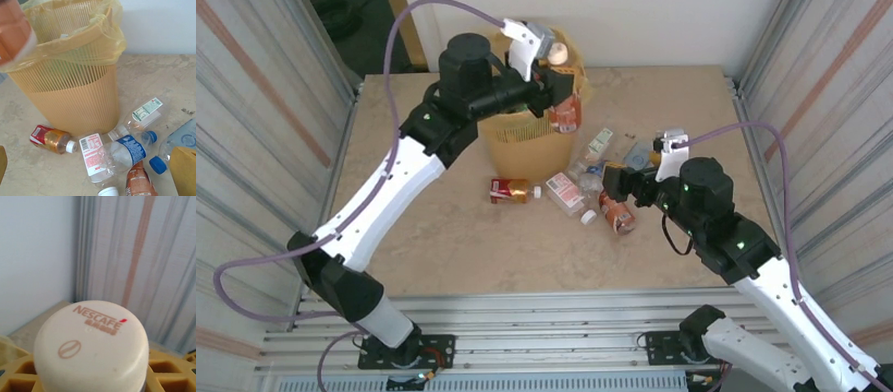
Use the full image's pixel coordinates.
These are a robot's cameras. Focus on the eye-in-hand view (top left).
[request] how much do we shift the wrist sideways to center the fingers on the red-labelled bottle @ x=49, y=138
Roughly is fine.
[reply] 10 centimetres left.
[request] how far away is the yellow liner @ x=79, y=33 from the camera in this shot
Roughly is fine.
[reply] About 23 centimetres.
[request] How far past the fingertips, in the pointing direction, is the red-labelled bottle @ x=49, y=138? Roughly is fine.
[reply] About 26 centimetres.
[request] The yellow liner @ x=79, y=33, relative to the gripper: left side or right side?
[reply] Left.
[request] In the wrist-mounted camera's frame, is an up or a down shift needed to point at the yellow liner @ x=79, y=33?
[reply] Up.
